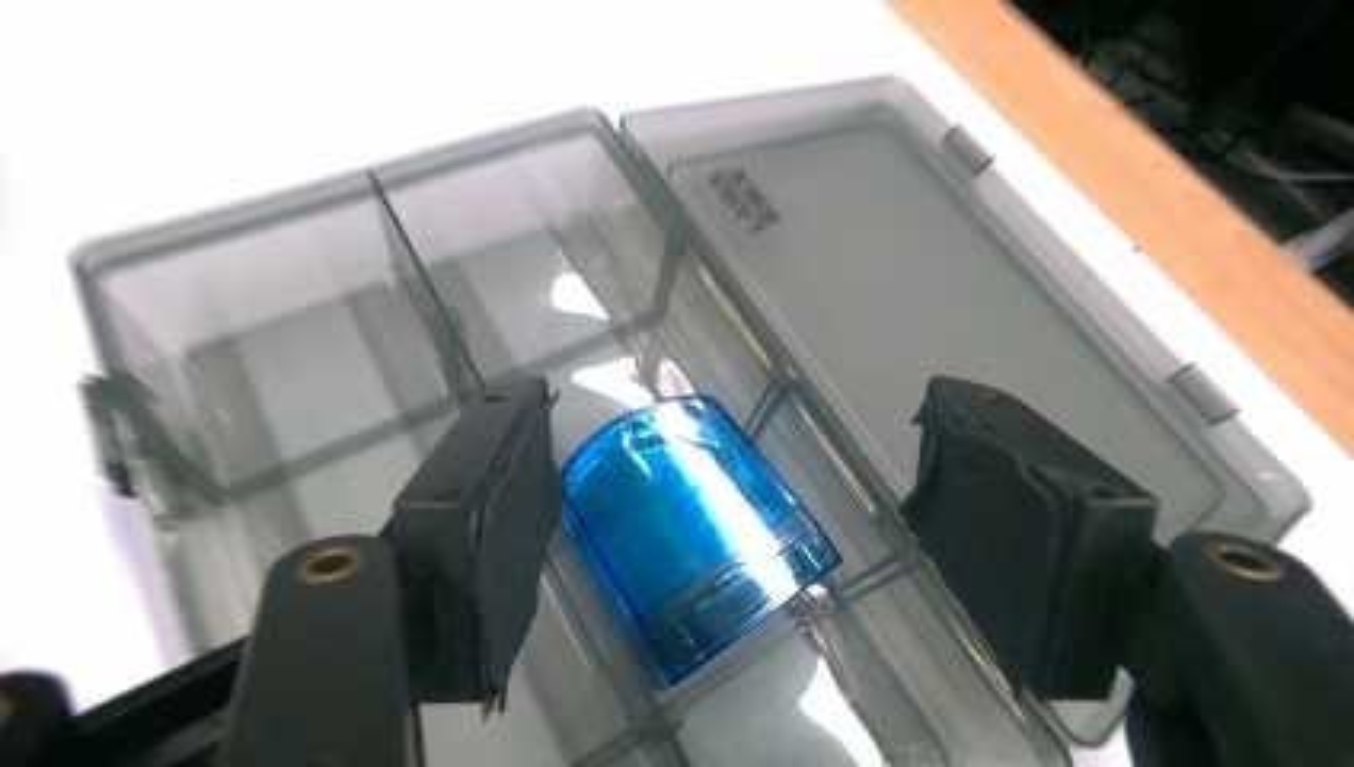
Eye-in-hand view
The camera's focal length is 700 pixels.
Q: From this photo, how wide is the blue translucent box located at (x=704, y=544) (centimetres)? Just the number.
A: 4.9
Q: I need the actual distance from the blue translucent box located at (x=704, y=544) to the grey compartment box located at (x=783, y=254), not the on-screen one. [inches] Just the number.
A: 4.5
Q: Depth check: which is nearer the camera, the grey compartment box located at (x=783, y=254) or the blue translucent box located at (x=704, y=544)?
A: blue translucent box
